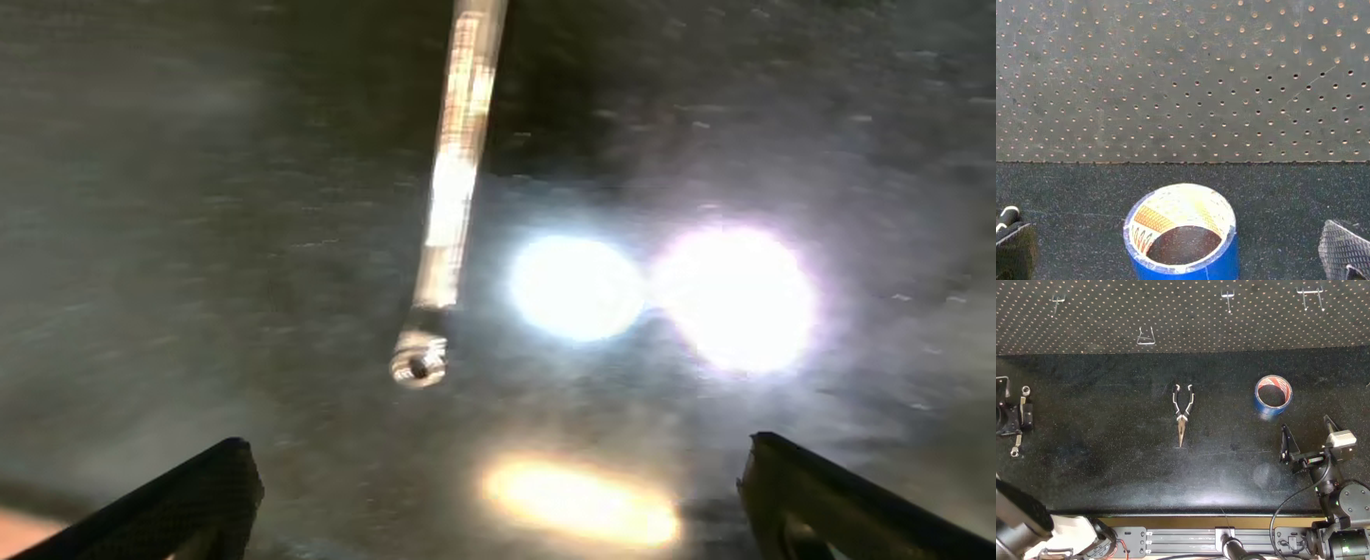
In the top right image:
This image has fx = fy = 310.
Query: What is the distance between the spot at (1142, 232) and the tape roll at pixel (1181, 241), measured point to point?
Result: Close to 4.3 centimeters.
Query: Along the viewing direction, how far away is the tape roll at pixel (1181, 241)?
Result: It's about 29.2 centimeters away.
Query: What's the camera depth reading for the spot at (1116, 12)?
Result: Approximately 32.4 centimeters.
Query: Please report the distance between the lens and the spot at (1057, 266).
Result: About 28.8 centimeters from the camera.
